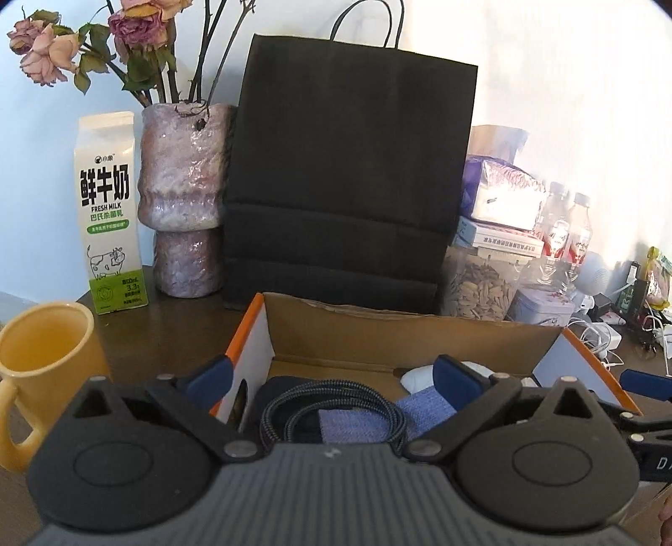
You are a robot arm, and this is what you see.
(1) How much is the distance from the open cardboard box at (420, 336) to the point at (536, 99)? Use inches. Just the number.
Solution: 17.1
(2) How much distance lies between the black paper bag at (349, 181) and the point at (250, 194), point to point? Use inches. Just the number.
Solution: 4.3
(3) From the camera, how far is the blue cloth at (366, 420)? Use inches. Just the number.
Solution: 7.3
